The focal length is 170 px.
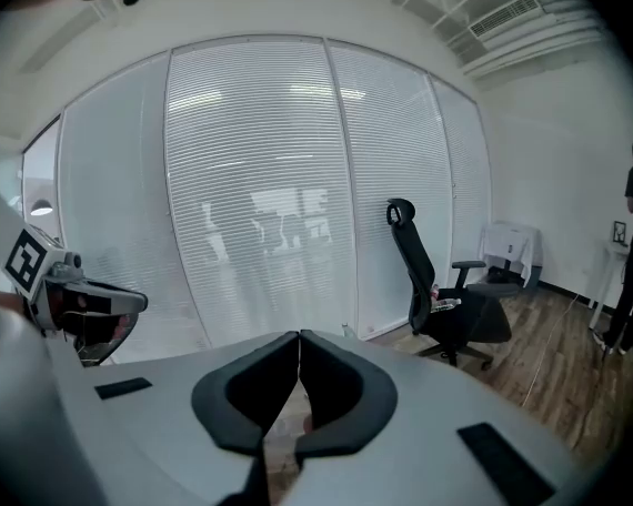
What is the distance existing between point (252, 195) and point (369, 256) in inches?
32.73

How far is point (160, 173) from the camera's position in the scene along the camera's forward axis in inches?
25.18

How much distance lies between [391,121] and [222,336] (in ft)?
6.236

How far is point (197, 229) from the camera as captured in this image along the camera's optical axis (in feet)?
2.581

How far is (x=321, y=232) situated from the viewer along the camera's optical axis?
1.002 metres

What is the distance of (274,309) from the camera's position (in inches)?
40.25

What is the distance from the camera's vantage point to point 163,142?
60.3 cm

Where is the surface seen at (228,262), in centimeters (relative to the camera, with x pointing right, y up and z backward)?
(-50.0, -5.6, -87.8)

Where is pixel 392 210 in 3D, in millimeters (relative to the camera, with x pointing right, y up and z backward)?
(480, 266, -999)

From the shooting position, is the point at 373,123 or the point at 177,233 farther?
the point at 373,123

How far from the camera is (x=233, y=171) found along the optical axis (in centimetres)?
77.9

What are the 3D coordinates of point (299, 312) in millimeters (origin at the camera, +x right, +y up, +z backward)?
(-111, -395, -1077)

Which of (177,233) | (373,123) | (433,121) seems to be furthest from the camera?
(433,121)

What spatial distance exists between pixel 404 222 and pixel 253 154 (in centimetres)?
91.0

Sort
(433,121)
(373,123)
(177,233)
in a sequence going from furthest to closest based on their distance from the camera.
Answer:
(433,121) > (373,123) > (177,233)

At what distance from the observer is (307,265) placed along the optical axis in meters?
1.021

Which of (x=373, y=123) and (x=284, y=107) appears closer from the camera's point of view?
(x=284, y=107)

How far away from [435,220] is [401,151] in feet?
2.097

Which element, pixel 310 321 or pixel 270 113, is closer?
pixel 270 113

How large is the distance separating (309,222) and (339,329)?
32.18 inches

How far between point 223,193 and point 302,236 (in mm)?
504

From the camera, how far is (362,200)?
3.375 feet

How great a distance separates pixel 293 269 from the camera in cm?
100.1
